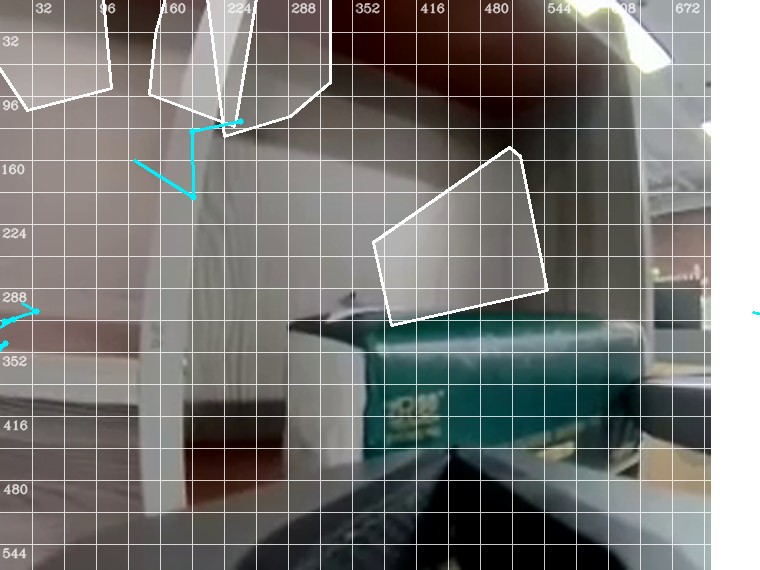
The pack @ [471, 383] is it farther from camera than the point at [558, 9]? No.
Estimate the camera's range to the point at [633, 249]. ~0.211 m.
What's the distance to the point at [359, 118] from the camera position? ~0.276 m.
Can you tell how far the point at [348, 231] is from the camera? ~0.270 m.
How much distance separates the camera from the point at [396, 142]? ~0.288 m.
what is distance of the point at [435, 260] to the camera ~0.297 m.
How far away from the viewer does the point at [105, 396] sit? ~0.094 m.
